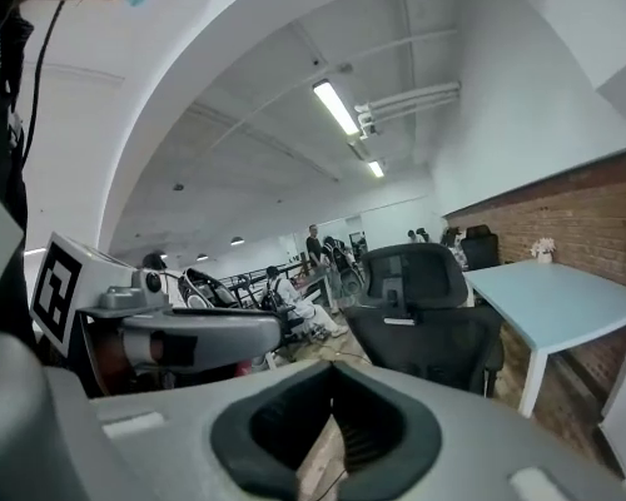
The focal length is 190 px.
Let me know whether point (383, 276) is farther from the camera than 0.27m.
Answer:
yes
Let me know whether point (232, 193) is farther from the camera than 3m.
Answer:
yes
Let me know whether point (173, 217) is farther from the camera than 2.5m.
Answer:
yes
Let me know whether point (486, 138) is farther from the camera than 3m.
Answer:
no
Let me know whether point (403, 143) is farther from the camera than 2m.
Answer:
yes
